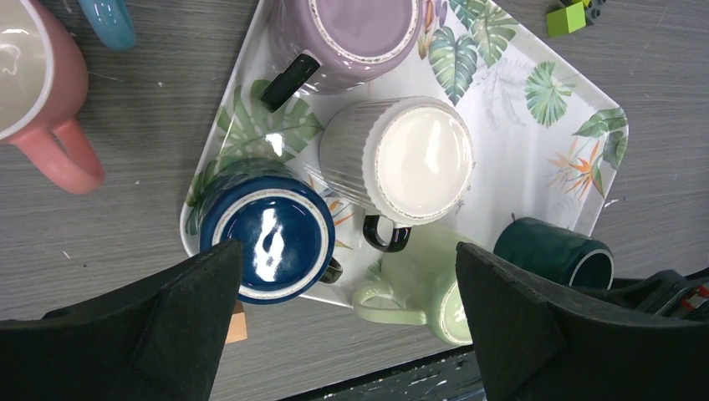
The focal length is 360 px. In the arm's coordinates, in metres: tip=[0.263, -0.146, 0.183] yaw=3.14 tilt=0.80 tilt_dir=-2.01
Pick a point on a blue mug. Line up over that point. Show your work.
Blue mug: pixel (262, 209)
Going straight down, the gripper lands at: (298, 213)
Error right in the image ≈ -0.021 m
Error up in the image ≈ 0.004 m
Image right, in the arm's axes = (cos(yaw), sin(yaw)) = (cos(3.14), sin(3.14)) = (-1.000, 0.002)
Image up, in the arm's axes = (-sin(yaw), cos(yaw)) = (-0.002, -1.000)
Move = error right × image right + error up × image up = -0.021 × (-1.000, 0.002) + 0.004 × (-0.002, -1.000) = (0.021, -0.004) m
Goal = tip + move = (0.263, -0.146) + (0.021, -0.004) = (0.284, -0.150) m
Distance to move = √(0.021² + (-0.004)²) = 0.021 m
Lined up already (within 0.02 m)? 0.021 ≥ 0.02, so no
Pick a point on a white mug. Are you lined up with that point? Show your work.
White mug: pixel (395, 144)
Going straight down, the gripper lands at: (298, 213)
Error right in the image ≈ 0.057 m
Error up in the image ≈ 0.041 m
Image right, in the arm's axes = (cos(yaw), sin(yaw)) = (cos(3.14), sin(3.14)) = (-1.000, 0.002)
Image up, in the arm's axes = (-sin(yaw), cos(yaw)) = (-0.002, -1.000)
Move = error right × image right + error up × image up = 0.057 × (-1.000, 0.002) + 0.041 × (-0.002, -1.000) = (-0.057, -0.041) m
Goal = tip + move = (0.263, -0.146) + (-0.057, -0.041) = (0.206, -0.187) m
Distance to move = √((-0.057)² + (-0.041)²) = 0.070 m
Lined up (within 0.02 m)? 0.070 ≥ 0.02, so no
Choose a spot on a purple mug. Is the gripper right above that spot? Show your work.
Purple mug: pixel (343, 41)
Going straight down, the gripper lands at: (298, 213)
Error right in the image ≈ 0.028 m
Error up in the image ≈ 0.100 m
Image right, in the arm's axes = (cos(yaw), sin(yaw)) = (cos(3.14), sin(3.14)) = (-1.000, 0.002)
Image up, in the arm's axes = (-sin(yaw), cos(yaw)) = (-0.002, -1.000)
Move = error right × image right + error up × image up = 0.028 × (-1.000, 0.002) + 0.100 × (-0.002, -1.000) = (-0.028, -0.100) m
Goal = tip + move = (0.263, -0.146) + (-0.028, -0.100) = (0.235, -0.246) m
Distance to move = √((-0.028)² + (-0.100)²) = 0.104 m
Lined up (within 0.02 m)? 0.104 ≥ 0.02, so no
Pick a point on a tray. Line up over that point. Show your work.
Tray: pixel (548, 125)
Going straight down, the gripper lands at: (298, 213)
Error right in the image ≈ 0.307 m
Error up in the image ≈ 0.061 m
Image right, in the arm's axes = (cos(yaw), sin(yaw)) = (cos(3.14), sin(3.14)) = (-1.000, 0.002)
Image up, in the arm's axes = (-sin(yaw), cos(yaw)) = (-0.002, -1.000)
Move = error right × image right + error up × image up = 0.307 × (-1.000, 0.002) + 0.061 × (-0.002, -1.000) = (-0.307, -0.060) m
Goal = tip + move = (0.263, -0.146) + (-0.307, -0.060) = (-0.044, -0.206) m
Distance to move = √((-0.307)² + (-0.060)²) = 0.313 m
Lined up already (within 0.02 m)? 0.313 ≥ 0.02, so no
